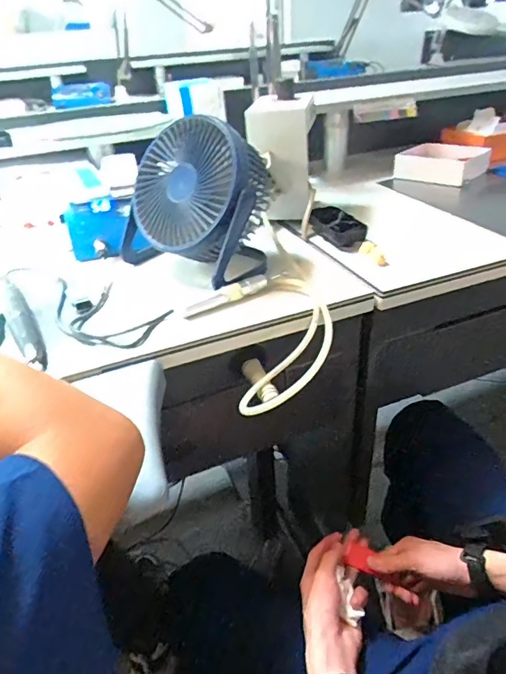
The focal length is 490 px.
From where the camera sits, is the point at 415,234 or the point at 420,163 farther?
the point at 420,163

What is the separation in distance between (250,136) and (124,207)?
0.729 feet

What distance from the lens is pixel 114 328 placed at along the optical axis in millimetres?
569

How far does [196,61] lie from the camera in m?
2.406

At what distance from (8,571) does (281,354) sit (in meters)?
0.378

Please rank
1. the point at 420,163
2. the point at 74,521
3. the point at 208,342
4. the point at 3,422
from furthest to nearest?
1. the point at 420,163
2. the point at 208,342
3. the point at 3,422
4. the point at 74,521

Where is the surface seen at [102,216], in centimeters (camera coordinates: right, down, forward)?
(-21.0, -16.8, 68.2)

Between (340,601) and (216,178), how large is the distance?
0.505 meters

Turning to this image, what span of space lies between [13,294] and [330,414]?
22.05 inches

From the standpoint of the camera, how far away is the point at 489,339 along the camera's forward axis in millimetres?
785

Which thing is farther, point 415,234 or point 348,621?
point 415,234

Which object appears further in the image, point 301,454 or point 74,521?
point 301,454

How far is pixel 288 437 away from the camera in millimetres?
913

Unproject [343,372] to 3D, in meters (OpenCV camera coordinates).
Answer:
(0.154, 0.060, 0.826)

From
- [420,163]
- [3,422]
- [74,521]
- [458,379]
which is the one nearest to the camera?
[74,521]

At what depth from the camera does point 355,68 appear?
232.2 centimetres

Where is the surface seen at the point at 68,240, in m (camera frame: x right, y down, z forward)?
(-0.256, -0.134, 0.675)

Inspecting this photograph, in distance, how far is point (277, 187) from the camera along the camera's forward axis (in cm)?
70.4

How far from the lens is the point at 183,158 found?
581 millimetres

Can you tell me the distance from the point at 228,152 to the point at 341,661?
1.802ft

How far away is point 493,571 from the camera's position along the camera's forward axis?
55.7 cm

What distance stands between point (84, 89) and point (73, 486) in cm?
204.3

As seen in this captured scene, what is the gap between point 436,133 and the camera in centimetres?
110.0
